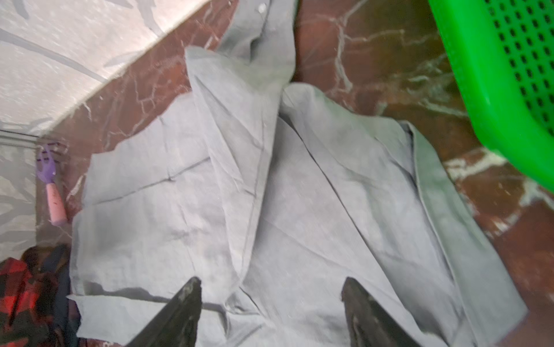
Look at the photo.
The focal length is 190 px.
Q: Along the approach vector, what's the offset from the TCP to the grey cloth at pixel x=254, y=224 in cm? Reply in plain English.
A: Only counting the approach direction, the grey cloth is forward of the fingertip plane by 9.4 cm.
Q: Do you need to move left to be aligned with the grey cloth? True or false?
A: True.
